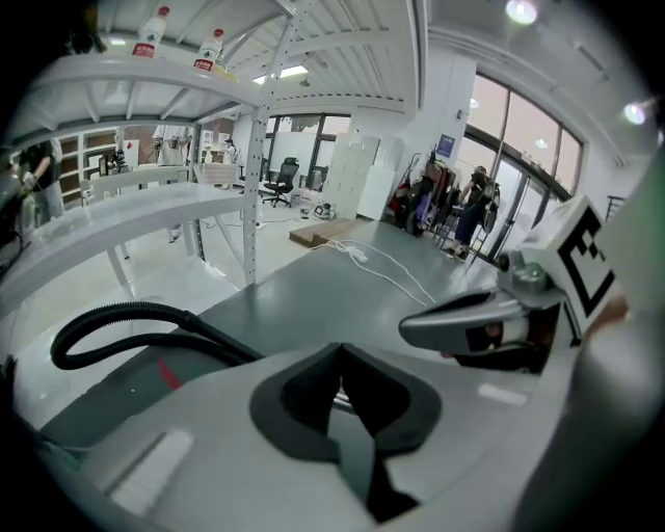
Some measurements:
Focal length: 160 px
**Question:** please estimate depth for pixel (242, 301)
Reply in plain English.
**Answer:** Pixel (242, 301) sits about 0.56 m away.

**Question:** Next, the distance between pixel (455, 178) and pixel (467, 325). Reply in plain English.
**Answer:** About 3.71 m apart.

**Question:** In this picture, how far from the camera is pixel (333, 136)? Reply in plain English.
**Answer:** The depth is 3.66 m.

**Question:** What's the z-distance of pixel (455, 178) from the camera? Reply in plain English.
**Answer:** Somewhere near 2.42 m.

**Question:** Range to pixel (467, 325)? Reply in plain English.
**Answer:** 0.09 m from the camera.

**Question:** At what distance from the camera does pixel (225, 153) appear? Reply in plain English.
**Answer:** 3.88 m, roughly.

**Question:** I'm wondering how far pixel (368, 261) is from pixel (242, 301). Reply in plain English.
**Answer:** Around 0.90 m, point to point.

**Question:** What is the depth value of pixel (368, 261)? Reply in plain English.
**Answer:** Around 1.18 m.

